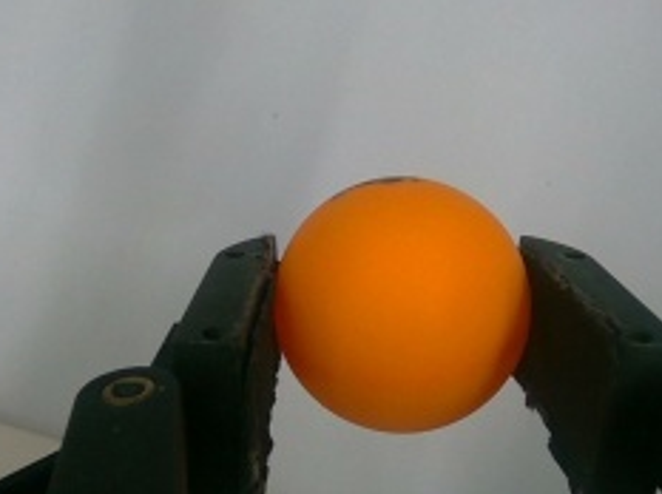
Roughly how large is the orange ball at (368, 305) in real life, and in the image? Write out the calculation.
Actual span ≈ 3.5 cm
Endpoints: (277, 305), (529, 305)
Span in the image = 529 - 277 = 252 px
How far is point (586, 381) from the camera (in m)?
0.073
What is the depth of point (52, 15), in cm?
29.7
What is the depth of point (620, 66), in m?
0.276
